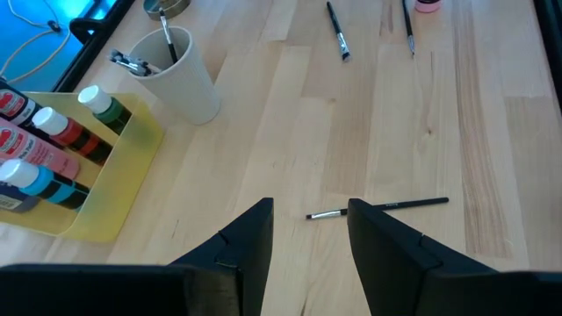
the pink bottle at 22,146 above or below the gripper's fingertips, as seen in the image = above
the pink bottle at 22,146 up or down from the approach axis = down
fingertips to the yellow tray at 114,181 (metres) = 0.300
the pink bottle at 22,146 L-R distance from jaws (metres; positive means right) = -0.325
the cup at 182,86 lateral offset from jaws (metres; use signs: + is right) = -0.128
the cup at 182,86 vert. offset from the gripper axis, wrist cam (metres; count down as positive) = -0.024
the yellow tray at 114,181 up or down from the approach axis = down
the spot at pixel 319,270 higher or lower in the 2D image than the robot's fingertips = lower
